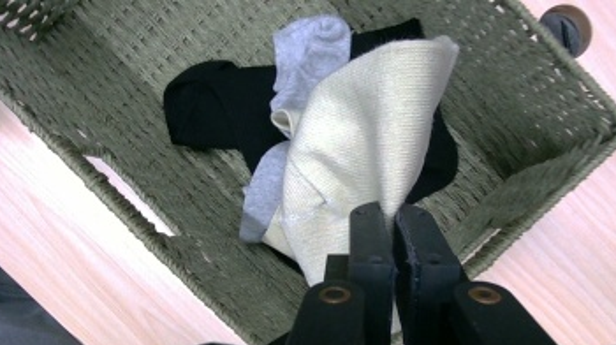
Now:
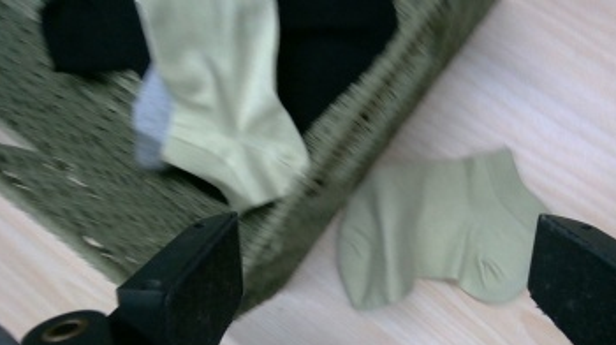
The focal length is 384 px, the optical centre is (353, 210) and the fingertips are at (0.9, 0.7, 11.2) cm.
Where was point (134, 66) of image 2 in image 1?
[242, 149]
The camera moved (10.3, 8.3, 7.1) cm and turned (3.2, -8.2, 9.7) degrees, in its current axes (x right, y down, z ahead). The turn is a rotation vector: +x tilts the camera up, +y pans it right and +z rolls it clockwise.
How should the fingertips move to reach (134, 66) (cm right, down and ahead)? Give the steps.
In image 1: (242, 149)
Lens distortion: small
Corrected for the turn = (242, 149) rotated by (-3.2, 8.2, -9.7) degrees = (293, 187)
Disparity in x = 293 - 134 = 159 px
Pixels from centre = 293 - 353 = -60 px
Depth = (focal length · move right - pixels from centre · move ahead) / disparity = (384 · 10.3 - (-60) · 7.1) / 159 = (3955.2 - (-426)) / 159 = 4381.2 / 159 = 27.6 cm
Right of the camera ≈ -15.9 cm
Down from the camera ≈ -10.5 cm
Offset = (right, down, depth) - fingertips = (-15.9, -10.5, 27.6) - (0.9, 0.7, 11.2) = (-16.8, -11.2, 16.4) cm
Between the fingers? no
